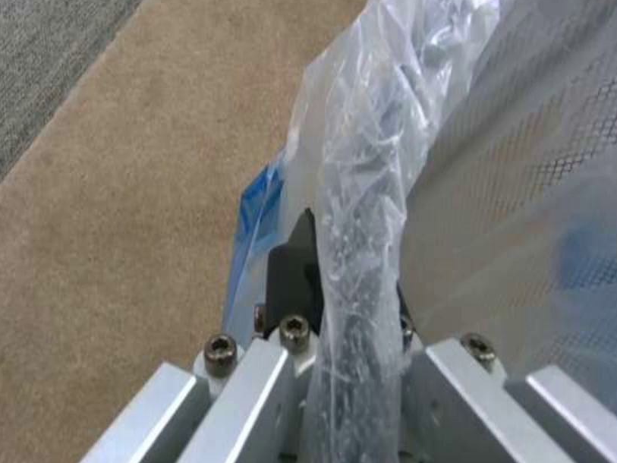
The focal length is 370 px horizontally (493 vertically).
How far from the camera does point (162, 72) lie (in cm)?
49.0

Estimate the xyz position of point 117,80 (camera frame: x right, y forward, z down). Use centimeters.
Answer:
(-24.7, 46.6, -14.7)

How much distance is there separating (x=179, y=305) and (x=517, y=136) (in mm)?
332

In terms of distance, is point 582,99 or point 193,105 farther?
point 193,105

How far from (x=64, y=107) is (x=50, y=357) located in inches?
9.06

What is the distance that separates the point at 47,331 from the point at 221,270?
180mm

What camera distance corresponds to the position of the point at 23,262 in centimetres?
36.2

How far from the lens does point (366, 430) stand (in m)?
0.093

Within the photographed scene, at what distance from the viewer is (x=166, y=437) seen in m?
0.071

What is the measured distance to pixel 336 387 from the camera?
0.304 ft

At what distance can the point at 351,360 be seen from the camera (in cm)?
9.3

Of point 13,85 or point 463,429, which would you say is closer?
point 463,429

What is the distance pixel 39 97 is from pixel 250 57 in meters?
0.275

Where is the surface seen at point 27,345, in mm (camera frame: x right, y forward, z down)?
(-272, 338, 83)

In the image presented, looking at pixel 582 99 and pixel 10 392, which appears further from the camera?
pixel 10 392

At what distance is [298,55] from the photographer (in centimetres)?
57.0

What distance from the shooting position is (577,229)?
8.03 inches
